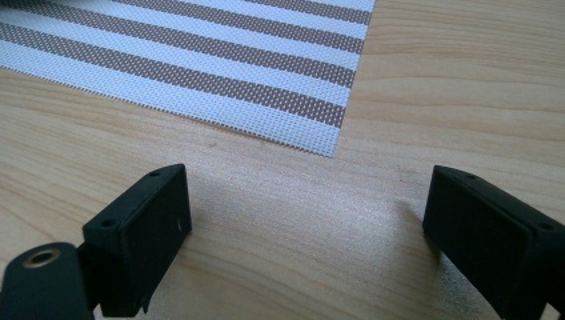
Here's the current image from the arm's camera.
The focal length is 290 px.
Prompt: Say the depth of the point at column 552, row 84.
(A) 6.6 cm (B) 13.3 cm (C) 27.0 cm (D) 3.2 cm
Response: B

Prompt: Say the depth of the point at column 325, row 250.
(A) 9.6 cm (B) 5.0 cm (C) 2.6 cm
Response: A

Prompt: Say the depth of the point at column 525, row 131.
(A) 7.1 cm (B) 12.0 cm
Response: B

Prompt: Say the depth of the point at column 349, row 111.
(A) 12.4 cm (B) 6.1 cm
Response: A

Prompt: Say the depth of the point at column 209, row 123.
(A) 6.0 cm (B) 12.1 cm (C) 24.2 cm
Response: B

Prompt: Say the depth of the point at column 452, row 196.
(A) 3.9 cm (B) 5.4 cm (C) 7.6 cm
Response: C

